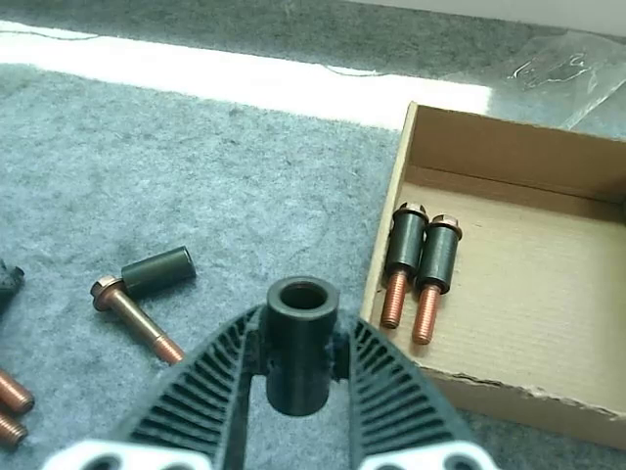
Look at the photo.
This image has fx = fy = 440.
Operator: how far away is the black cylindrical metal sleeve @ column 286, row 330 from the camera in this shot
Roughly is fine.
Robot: I'd say 4 in.
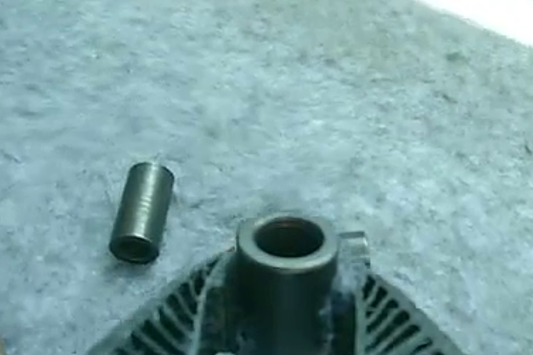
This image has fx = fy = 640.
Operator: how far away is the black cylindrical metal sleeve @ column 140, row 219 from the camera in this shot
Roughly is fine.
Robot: I'd say 9 in.
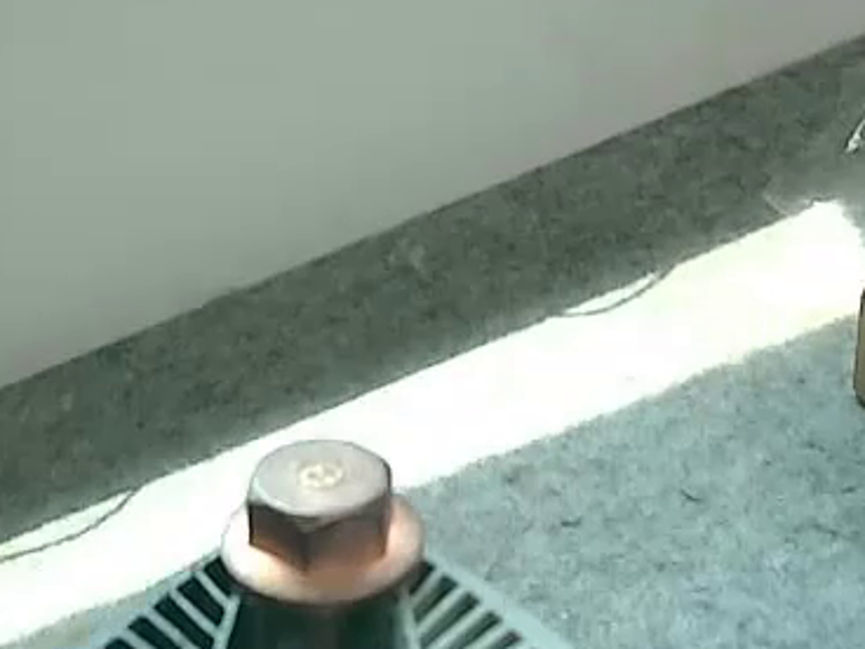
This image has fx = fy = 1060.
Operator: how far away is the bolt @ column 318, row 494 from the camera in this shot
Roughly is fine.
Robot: I'd say 4 in.
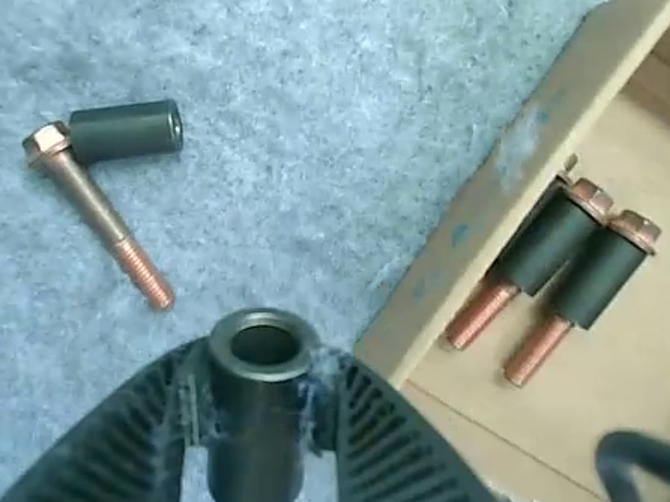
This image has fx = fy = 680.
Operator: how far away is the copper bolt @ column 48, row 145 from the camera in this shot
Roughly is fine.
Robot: I'd say 9 in.
